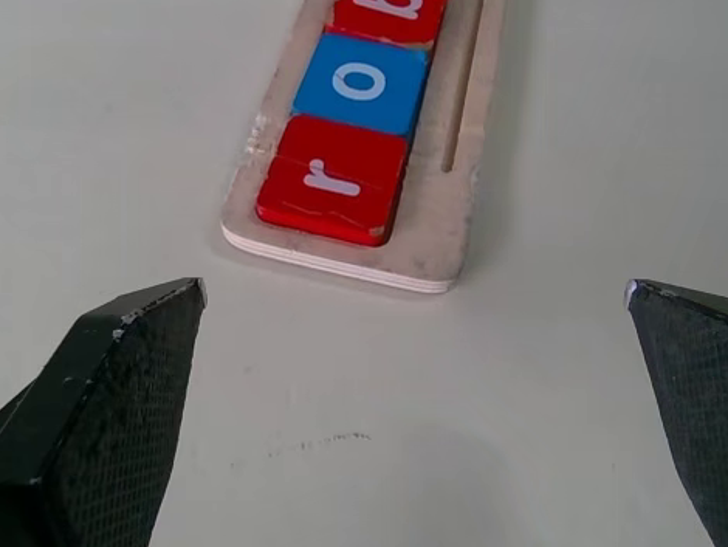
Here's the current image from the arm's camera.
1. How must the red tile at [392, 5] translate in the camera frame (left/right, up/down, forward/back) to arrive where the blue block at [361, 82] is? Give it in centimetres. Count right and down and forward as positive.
(-0.9, 2.6, -1.5)
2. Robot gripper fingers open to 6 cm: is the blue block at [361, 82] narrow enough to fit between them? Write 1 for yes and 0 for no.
1
